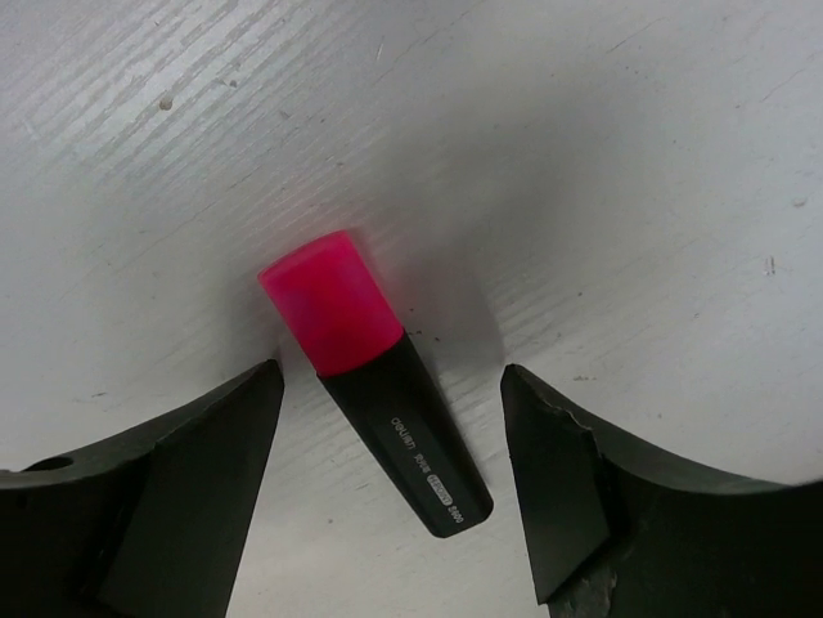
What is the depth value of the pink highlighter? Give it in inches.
5 in.

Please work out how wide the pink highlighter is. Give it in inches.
1 in.

